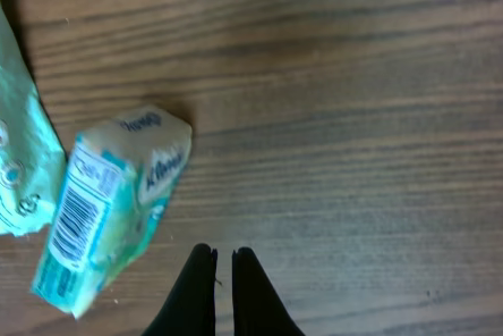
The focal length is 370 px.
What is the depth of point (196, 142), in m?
0.17
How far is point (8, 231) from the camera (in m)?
0.17
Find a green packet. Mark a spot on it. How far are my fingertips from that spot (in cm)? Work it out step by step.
Where the fingertips would meet: at (233, 265), depth ≈ 9.5 cm
Green packet: at (128, 159), depth ≈ 11.5 cm
Forward = object depth - fingertip depth = 11.5 - 9.5 = 2.0 cm
Right of the fingertips ≈ -3.3 cm
Down from the fingertips ≈ -2.6 cm
Distance = √(forward² + right² + down²) = √(2.0² + (-3.3)² + (-2.6)²) = 4.7 cm
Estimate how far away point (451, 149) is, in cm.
14.7
